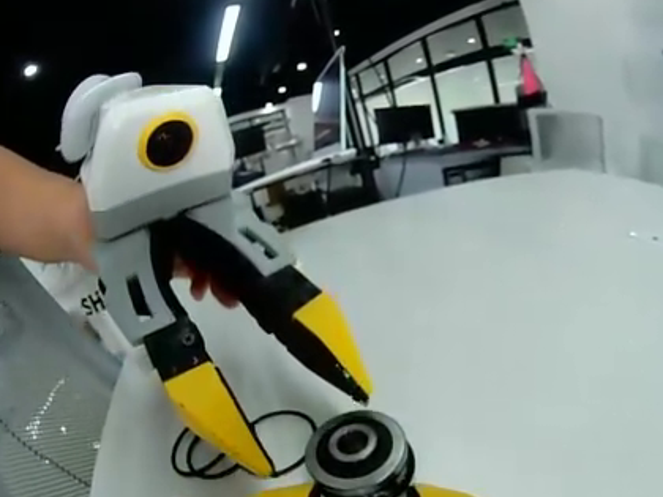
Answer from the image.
Question: which one closer to camera, point [262, 377] or point [614, 458]?
Options: point [262, 377] | point [614, 458]
Answer: point [614, 458]

Question: Need to know if the wheel @ [360, 458] is further from the camera than point [201, 71].
Options: Yes | No
Answer: No

Question: Say whether point [158, 166] is located less than 20cm from the camera that shot this.
Options: No | Yes
Answer: Yes

Question: Check whether the distance from the camera to point [224, 328] is below 20cm.
Options: Yes | No
Answer: No

Question: So is point [341, 278] further from the camera than 21cm, would you say?
Options: Yes | No
Answer: Yes

